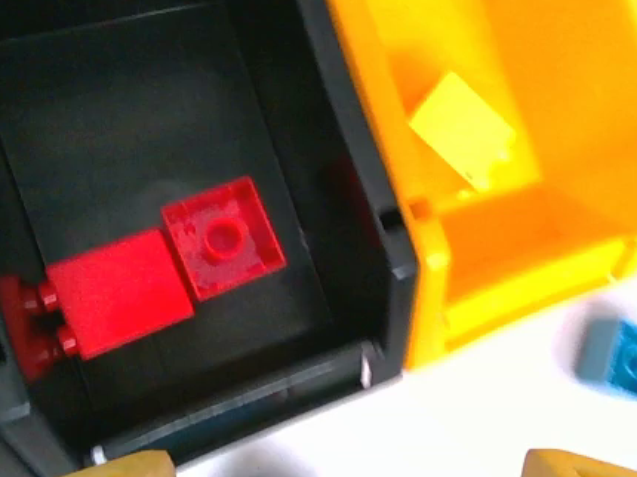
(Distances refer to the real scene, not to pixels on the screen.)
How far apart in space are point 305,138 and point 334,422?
0.385 feet

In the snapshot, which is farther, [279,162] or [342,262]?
[279,162]

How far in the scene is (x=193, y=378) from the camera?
224mm

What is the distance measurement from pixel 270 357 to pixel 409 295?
2.88 inches

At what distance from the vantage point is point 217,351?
0.229 metres

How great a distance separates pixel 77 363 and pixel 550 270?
0.598ft

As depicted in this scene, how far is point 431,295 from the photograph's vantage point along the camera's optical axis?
0.605 feet

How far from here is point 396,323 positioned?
189 mm

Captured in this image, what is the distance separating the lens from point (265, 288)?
0.237 m

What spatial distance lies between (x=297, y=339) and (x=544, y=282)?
3.99 inches

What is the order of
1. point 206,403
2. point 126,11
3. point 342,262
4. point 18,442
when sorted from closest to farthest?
point 18,442
point 206,403
point 342,262
point 126,11

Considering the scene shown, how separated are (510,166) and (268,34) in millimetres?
130

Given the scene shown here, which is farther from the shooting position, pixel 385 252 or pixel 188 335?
pixel 188 335

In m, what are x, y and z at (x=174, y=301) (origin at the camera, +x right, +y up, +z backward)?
(-0.048, -0.021, -0.196)

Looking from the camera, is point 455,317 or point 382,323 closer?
point 382,323

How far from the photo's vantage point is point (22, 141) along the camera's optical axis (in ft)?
0.725

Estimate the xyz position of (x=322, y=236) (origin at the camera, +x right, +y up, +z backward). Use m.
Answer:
(0.002, 0.001, -0.222)

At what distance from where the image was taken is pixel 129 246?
0.643 ft

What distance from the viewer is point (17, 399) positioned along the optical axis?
0.142 metres

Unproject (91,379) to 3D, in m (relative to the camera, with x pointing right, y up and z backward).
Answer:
(-0.084, -0.052, -0.215)

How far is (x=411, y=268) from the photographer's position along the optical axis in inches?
6.80

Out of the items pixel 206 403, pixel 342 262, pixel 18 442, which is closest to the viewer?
pixel 18 442

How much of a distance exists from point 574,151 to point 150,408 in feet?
0.667
